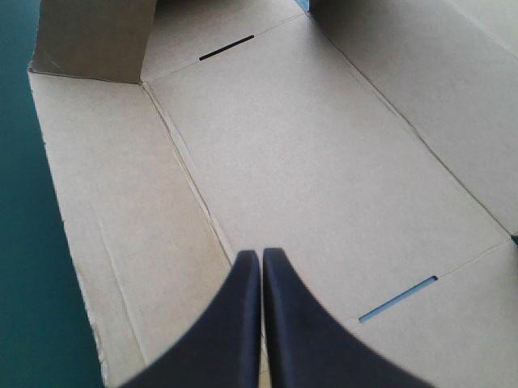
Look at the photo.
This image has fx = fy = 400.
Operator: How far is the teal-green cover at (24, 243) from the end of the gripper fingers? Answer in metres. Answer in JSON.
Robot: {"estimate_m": 0.248}
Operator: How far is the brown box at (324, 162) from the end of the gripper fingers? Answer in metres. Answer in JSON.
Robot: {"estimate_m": 0.218}
